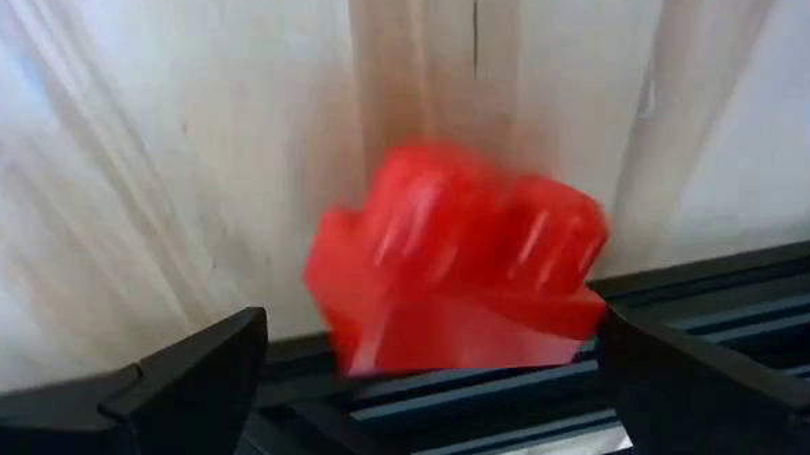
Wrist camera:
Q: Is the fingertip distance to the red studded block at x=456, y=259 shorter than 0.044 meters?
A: yep
